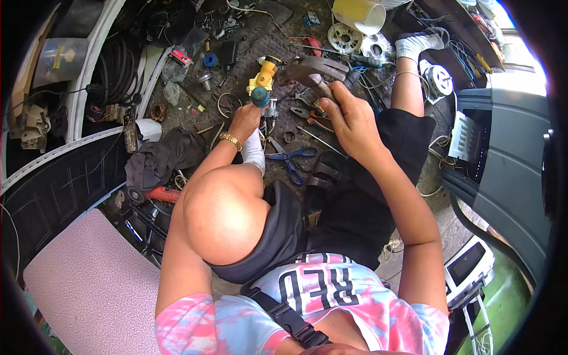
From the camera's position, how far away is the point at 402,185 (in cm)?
23.3

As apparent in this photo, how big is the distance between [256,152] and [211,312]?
0.455 metres

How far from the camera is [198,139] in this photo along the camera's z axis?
0.648 meters

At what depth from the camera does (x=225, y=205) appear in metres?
0.197

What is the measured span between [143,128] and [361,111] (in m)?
0.692

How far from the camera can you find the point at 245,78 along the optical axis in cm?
55.7

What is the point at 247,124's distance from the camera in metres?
0.435

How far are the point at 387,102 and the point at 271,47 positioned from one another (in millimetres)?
441

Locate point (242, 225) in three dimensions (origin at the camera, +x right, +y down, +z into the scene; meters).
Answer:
(-0.039, 0.054, 0.200)

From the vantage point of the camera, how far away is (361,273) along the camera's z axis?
231mm

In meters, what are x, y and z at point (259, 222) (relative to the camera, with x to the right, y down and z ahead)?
(-0.023, 0.056, 0.225)

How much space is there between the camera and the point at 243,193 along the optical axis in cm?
23.2

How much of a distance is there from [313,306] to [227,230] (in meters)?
0.151

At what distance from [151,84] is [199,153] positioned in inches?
14.97

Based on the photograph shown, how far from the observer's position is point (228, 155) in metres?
0.413

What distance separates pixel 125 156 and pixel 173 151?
316 millimetres

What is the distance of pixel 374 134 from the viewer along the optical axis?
0.229m

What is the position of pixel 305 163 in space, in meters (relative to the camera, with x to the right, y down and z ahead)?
(0.101, -0.053, 0.653)
